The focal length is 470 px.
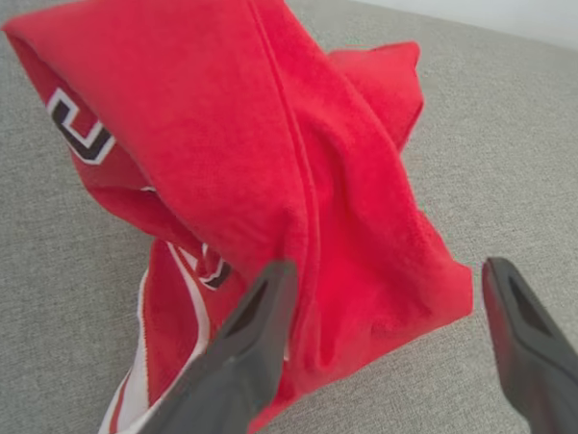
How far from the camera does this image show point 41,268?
23.2 cm

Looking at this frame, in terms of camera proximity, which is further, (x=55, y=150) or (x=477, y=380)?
(x=55, y=150)

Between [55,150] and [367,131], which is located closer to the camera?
[367,131]

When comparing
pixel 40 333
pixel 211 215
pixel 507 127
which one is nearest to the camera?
pixel 211 215

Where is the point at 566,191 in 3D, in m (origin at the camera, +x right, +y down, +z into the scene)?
(0.210, -0.022, 0.330)

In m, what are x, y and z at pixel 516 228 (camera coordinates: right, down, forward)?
(0.148, 0.006, 0.291)

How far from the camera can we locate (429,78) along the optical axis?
14.19 inches

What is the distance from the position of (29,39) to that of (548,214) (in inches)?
11.91

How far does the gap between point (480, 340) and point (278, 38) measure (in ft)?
0.629

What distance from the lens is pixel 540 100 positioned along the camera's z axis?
39.6cm

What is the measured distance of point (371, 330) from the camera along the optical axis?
146 mm

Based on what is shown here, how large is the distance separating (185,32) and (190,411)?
0.088 metres

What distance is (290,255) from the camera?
0.402ft

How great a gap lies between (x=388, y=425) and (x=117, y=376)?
0.116 metres

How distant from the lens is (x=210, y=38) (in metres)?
0.123

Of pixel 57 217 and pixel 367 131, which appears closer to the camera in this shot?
pixel 367 131

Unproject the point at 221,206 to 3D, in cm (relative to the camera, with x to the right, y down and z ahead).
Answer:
(-1.5, -0.2, 12.1)

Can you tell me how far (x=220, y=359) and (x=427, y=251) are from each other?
72 millimetres

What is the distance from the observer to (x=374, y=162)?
12.5 cm

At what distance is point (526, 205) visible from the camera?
30.6 centimetres

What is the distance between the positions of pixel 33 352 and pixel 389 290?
154 mm

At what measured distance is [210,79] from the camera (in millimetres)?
122

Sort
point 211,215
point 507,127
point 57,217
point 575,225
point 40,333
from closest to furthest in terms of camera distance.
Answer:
point 211,215 → point 40,333 → point 57,217 → point 575,225 → point 507,127
